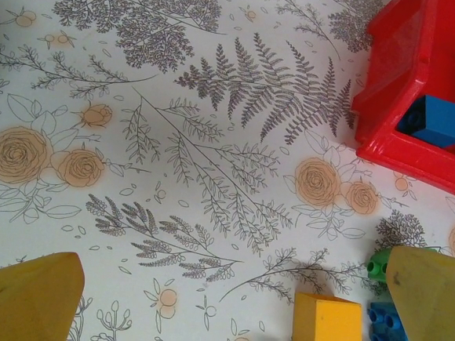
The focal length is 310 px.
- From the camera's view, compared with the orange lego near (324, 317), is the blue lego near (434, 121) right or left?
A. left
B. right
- B
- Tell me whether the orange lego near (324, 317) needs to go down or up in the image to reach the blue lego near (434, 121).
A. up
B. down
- A
